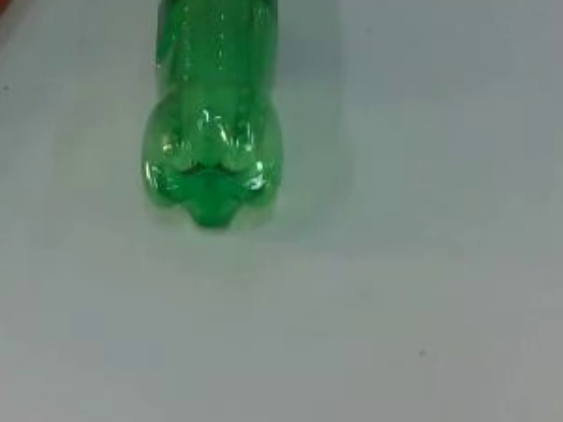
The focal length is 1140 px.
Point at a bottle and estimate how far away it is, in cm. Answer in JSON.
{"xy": [211, 143], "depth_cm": 47.5}
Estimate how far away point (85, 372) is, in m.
0.460
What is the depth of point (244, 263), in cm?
49.2
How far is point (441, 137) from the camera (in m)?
0.535
